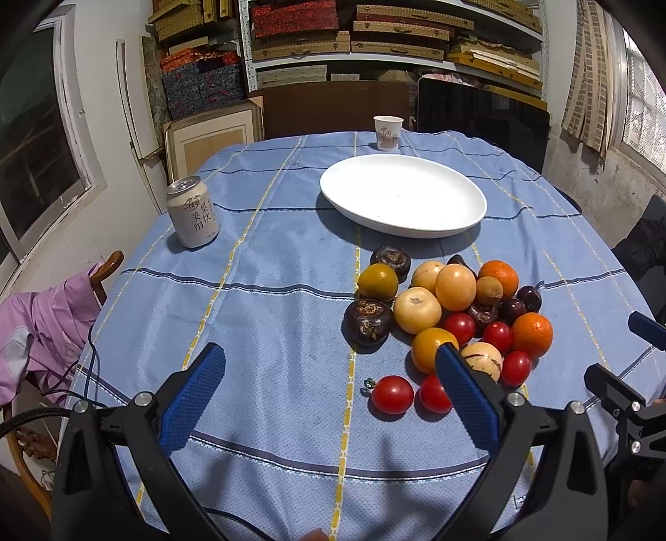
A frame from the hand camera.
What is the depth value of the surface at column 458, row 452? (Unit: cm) 13.6 centimeters.
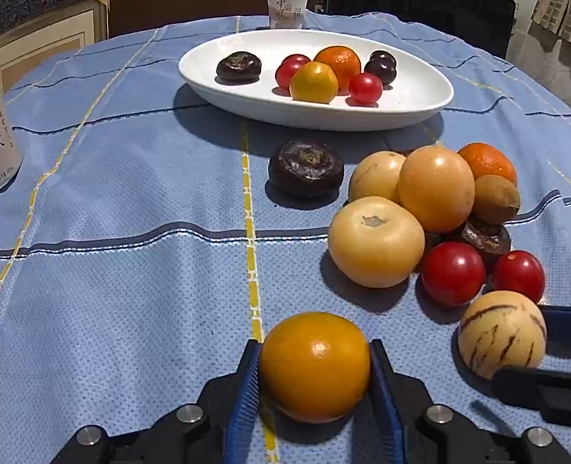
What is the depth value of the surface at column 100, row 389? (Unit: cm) 11.1 centimeters.
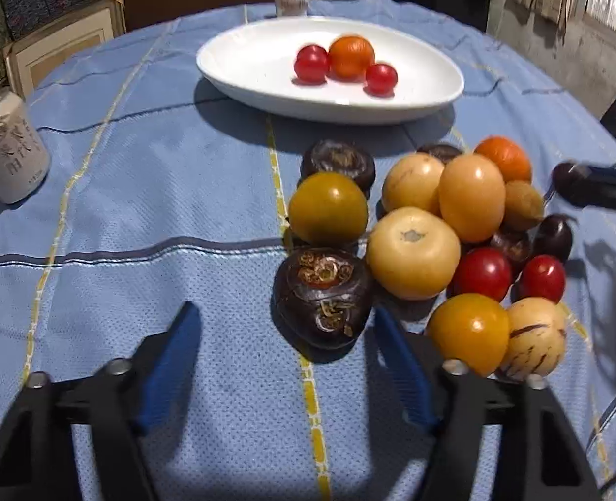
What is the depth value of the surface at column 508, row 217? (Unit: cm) 13.3 centimeters.
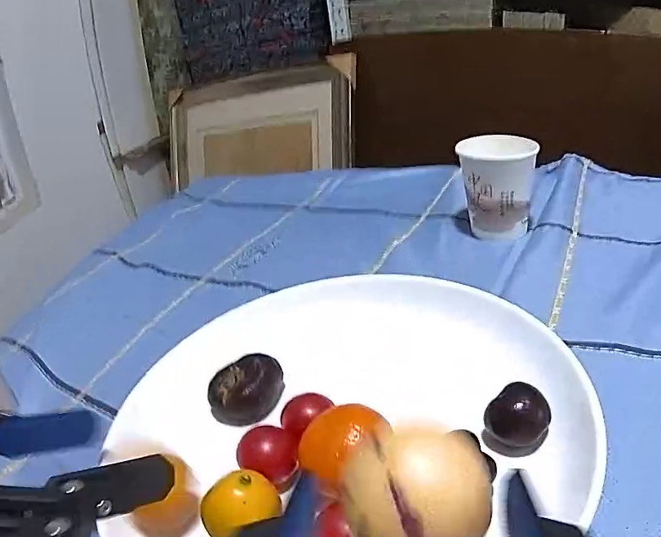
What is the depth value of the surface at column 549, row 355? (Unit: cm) 24.5 centimeters.
